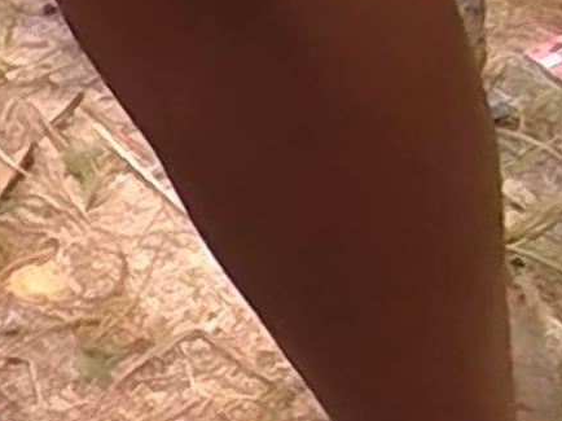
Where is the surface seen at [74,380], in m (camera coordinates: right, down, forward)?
(-0.123, 0.101, 0.613)

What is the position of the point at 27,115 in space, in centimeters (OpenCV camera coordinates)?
(-19.7, -7.3, 80.0)

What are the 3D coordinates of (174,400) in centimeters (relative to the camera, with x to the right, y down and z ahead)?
(-6.3, 11.2, 60.3)

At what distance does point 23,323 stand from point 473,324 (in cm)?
44.9

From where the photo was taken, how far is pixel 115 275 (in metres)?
0.680

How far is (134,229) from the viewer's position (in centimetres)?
71.4

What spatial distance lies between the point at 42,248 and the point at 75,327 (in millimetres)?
83

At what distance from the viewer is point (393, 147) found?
21.7 centimetres

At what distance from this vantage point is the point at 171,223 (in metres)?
0.717

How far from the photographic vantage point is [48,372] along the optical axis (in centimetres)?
61.7

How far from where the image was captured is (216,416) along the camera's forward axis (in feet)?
1.945

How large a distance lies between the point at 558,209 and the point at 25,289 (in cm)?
36.4

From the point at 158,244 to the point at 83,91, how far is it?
0.604ft

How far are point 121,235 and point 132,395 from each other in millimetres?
142

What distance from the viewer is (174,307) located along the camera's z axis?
658mm

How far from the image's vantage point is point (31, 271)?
67.6 centimetres

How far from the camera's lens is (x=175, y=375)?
61.5cm

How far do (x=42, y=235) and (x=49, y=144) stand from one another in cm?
9.7
